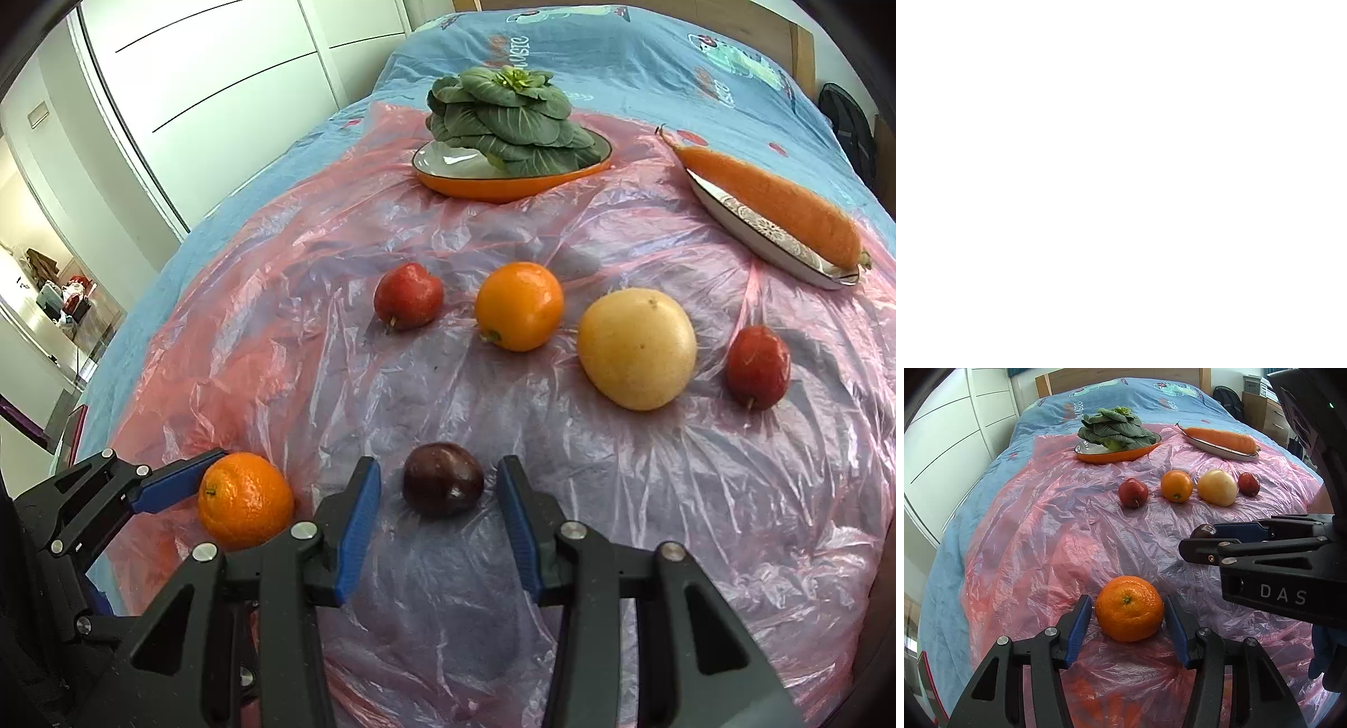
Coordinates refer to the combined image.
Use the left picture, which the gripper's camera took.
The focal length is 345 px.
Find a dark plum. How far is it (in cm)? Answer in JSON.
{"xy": [443, 478], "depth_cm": 10.8}
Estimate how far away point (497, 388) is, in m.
0.143
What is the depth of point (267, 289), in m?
0.196
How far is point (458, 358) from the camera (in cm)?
15.4
